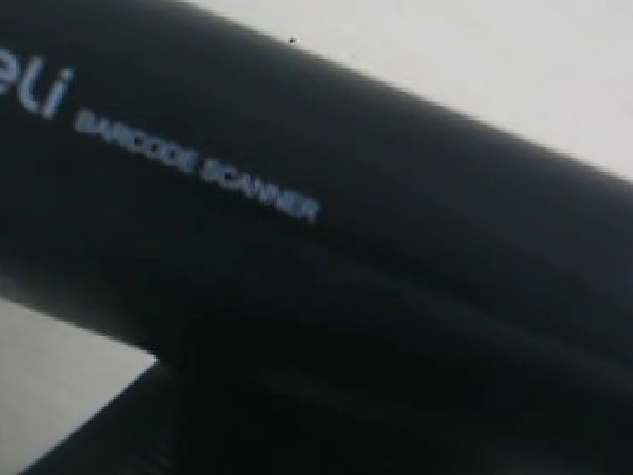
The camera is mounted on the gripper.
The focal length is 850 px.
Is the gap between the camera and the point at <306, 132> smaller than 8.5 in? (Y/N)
Y

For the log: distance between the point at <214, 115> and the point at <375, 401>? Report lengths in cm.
Measured point to point, the point at <214, 115> and the point at <375, 401> are 3.4 cm apart.

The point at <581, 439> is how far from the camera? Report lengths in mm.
The camera sees the point at <581, 439> at a depth of 88 mm.

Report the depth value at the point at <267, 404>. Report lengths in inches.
In camera coordinates, the point at <267, 404> has a depth of 4.0 in.

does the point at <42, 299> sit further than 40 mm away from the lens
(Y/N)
Y

